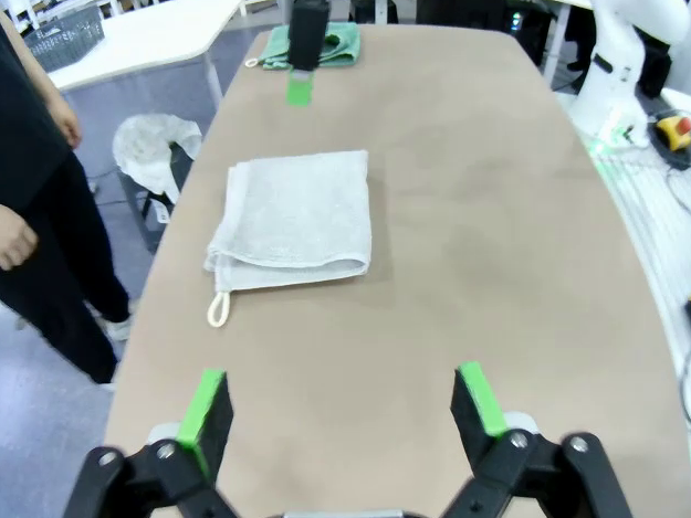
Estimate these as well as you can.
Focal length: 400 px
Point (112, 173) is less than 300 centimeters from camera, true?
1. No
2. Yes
2

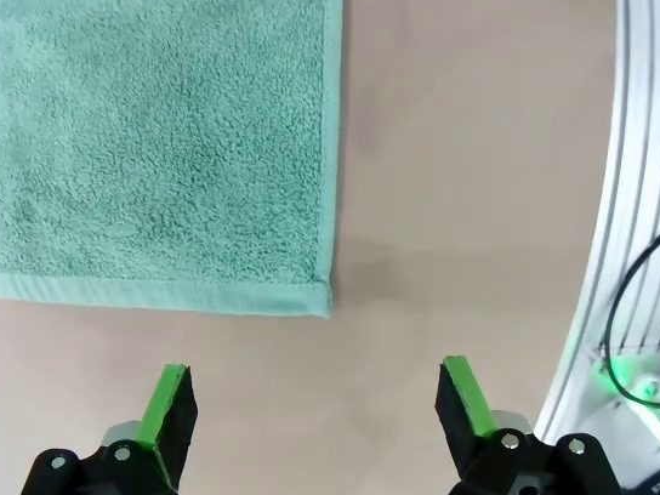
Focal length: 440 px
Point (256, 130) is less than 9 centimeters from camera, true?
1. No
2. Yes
1

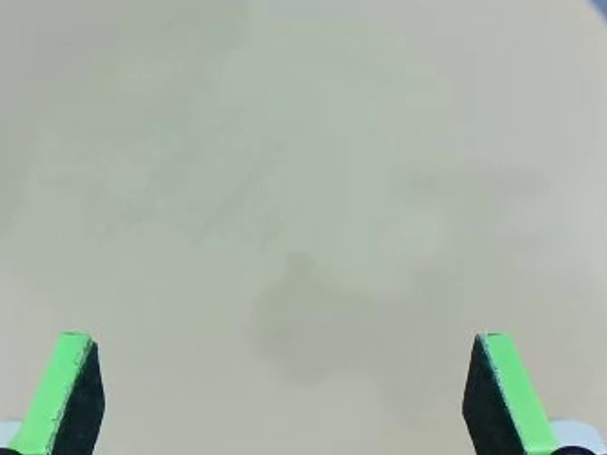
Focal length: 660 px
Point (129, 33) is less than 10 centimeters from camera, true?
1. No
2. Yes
1

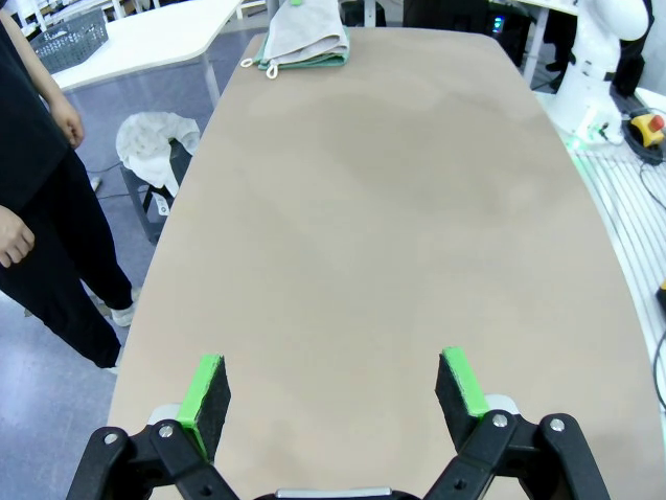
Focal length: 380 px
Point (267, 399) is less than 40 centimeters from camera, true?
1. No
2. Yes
2

